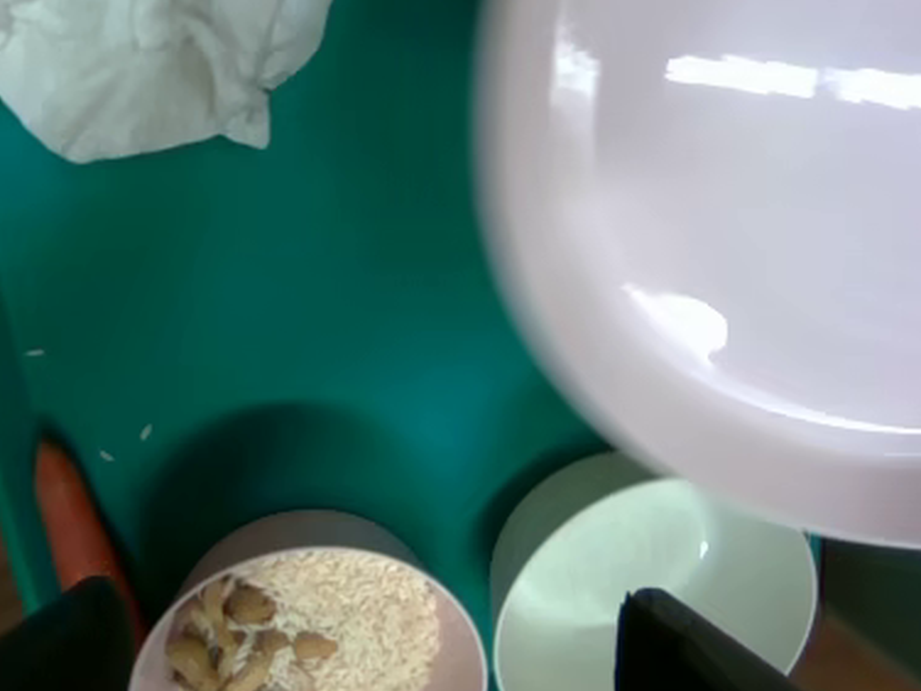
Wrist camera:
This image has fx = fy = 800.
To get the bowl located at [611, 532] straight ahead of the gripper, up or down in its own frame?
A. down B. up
A
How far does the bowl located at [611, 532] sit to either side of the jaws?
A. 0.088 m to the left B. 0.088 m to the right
B
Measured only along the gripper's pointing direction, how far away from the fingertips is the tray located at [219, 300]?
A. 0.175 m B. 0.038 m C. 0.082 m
A
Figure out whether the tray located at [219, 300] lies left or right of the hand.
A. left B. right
A
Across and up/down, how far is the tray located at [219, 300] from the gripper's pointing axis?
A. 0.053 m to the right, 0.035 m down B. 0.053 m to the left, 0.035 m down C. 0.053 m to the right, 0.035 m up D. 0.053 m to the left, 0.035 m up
B
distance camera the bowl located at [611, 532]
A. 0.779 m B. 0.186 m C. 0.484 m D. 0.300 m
D
